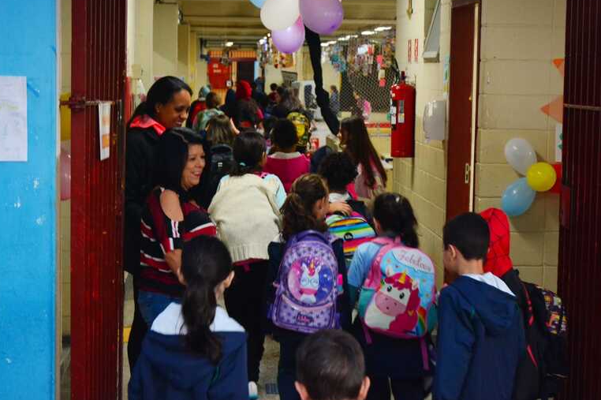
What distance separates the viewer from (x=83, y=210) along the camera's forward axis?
3401 mm

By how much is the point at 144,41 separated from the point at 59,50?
7.38m

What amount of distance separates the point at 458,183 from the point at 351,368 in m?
4.84

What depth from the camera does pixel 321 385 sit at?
250 cm

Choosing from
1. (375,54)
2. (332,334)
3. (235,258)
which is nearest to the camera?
(332,334)

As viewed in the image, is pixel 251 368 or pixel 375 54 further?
pixel 375 54

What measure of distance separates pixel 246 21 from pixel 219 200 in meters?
18.3

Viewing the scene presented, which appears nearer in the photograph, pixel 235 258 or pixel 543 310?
pixel 543 310

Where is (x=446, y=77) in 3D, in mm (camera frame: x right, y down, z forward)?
(1197, -1001, 7434)

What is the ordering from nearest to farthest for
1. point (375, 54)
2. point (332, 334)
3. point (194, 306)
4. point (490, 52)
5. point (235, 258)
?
point (332, 334)
point (194, 306)
point (235, 258)
point (490, 52)
point (375, 54)

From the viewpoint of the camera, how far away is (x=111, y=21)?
4.04 metres

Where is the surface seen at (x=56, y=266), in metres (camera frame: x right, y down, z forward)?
(-0.87, 0.24, 3.22)

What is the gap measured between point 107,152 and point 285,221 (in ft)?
3.32

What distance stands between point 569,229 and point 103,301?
2.08 metres

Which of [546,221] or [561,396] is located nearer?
[561,396]

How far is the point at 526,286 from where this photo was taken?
13.1 ft

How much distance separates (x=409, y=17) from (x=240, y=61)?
141 feet

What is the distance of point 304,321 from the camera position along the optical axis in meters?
4.31

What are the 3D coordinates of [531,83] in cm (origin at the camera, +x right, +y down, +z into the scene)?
(161, -81, 633)

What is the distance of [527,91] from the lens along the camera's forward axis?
250 inches

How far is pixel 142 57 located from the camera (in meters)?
10.5

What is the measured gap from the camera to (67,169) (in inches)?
186

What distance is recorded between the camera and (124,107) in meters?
4.35
